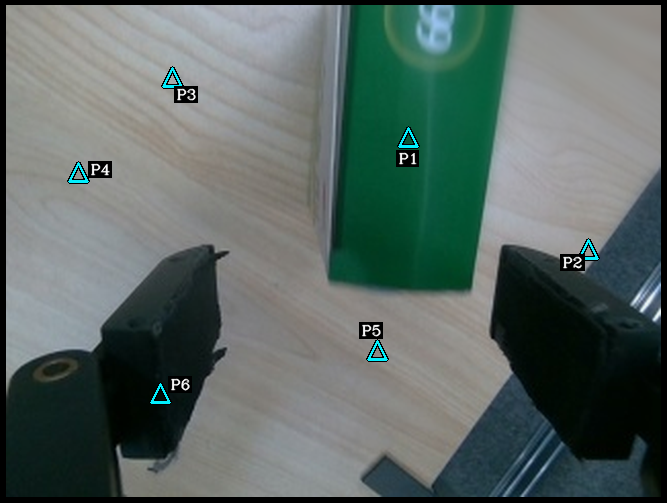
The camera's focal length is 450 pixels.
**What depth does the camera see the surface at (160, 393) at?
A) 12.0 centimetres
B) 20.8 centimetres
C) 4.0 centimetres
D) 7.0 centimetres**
D) 7.0 centimetres

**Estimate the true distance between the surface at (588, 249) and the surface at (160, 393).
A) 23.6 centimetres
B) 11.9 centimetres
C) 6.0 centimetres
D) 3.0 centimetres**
A) 23.6 centimetres

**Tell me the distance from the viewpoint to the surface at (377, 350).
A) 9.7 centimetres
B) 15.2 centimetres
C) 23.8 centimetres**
C) 23.8 centimetres

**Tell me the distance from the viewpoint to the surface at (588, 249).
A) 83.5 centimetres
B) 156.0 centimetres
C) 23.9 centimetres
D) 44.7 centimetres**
C) 23.9 centimetres

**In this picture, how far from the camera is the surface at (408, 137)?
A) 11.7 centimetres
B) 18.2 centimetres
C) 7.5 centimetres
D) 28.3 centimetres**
C) 7.5 centimetres

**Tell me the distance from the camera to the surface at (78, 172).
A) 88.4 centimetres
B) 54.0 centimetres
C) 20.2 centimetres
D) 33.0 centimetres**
C) 20.2 centimetres

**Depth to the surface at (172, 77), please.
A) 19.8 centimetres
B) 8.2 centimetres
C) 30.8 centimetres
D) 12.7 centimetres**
A) 19.8 centimetres

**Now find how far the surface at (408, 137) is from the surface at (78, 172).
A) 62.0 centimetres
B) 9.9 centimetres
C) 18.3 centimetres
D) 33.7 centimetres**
C) 18.3 centimetres

